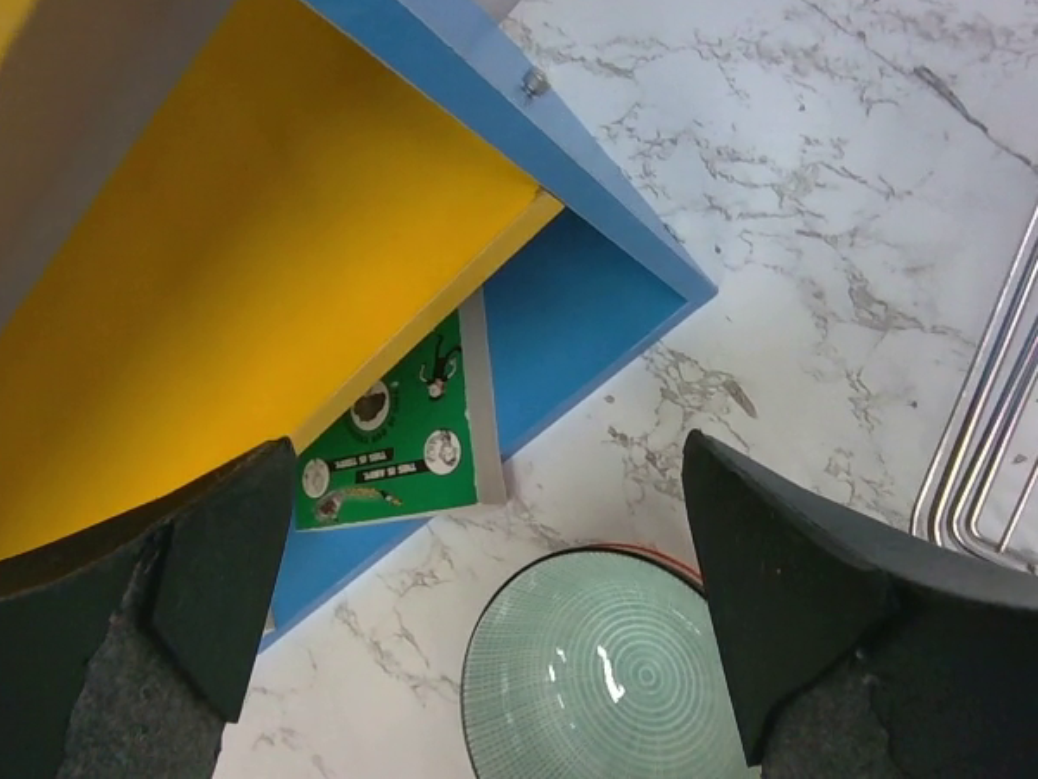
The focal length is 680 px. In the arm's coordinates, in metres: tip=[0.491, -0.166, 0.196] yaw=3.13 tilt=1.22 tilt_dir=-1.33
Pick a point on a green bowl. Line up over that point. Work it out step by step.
Green bowl: pixel (598, 677)
Where the gripper would land: (726, 497)
Gap right in the image ≈ -0.049 m
Gap up in the image ≈ -0.072 m
Image right, in the arm's axes = (cos(yaw), sin(yaw)) = (cos(3.13), sin(3.13)) = (-1.000, 0.012)
Image up, in the arm's axes = (-sin(yaw), cos(yaw)) = (-0.012, -1.000)
Move = gap right · image right + gap up · image up = -0.049 · (-1.000, 0.012) + (-0.072) · (-0.012, -1.000) = (0.050, 0.071) m
Goal = tip + move = (0.491, -0.166) + (0.050, 0.071) = (0.541, -0.095) m
Length of the move = √(0.050² + 0.071²) = 0.087 m
Lined up already (within 0.02 m)? 0.087 ≥ 0.02, so no
